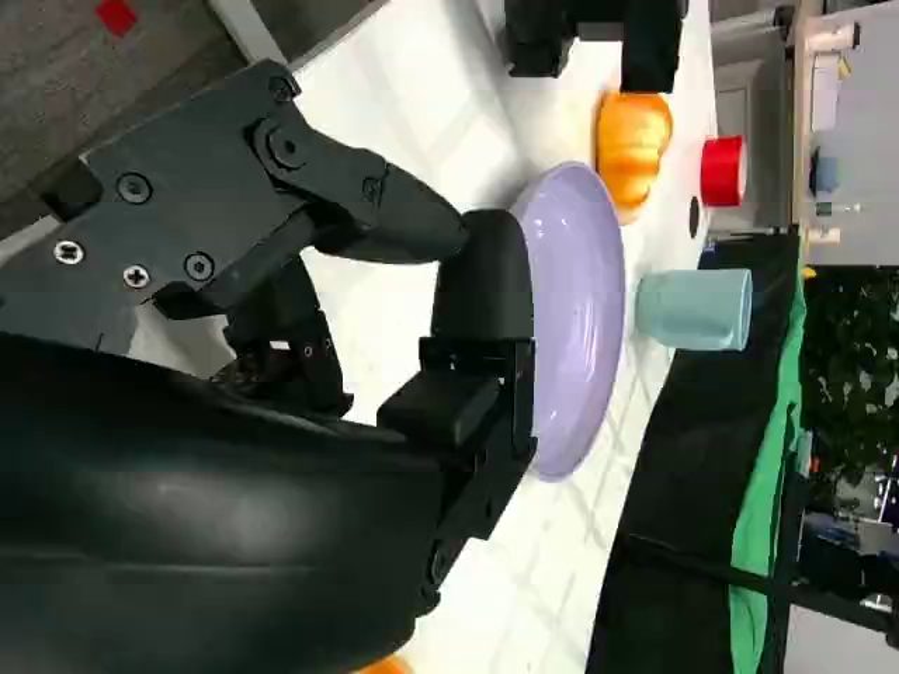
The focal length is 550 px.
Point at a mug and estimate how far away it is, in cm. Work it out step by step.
Position in the image: (694, 311)
Edge pixels: (693, 270), (693, 350)
Apparent span = 350 - 270 = 80 px
Physical span ≈ 7.7 cm
Distance = focal length · physical span / apparent span = 550 · 7.7 / 80 = 52.9 cm
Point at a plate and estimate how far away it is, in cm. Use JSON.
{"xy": [576, 323], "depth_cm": 40.0}
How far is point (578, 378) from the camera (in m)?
0.404
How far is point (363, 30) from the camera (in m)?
0.211
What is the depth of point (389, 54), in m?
0.224
